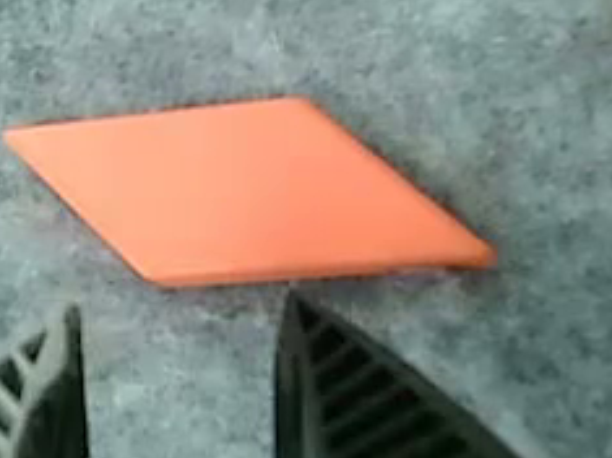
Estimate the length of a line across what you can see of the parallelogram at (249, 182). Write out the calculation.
Physical size ≈ 2.5 cm
Opposite edges: (244, 102), (257, 281)
Size in the image = √((257 - 244)² + (281 - 102)²) = 179 px
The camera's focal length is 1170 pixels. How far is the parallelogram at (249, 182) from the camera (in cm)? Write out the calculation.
Distance from the camera = focal length × physical size / size in the image = 1170 × 2.5 / 179 = 16.3 cm
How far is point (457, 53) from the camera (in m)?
0.16
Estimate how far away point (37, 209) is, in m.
0.18
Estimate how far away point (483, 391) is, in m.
0.15
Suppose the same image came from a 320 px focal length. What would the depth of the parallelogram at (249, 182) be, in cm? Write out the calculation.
Distance from the camera = focal length × physical size / size in the image = 320 × 2.5 / 179 = 4.5 cm
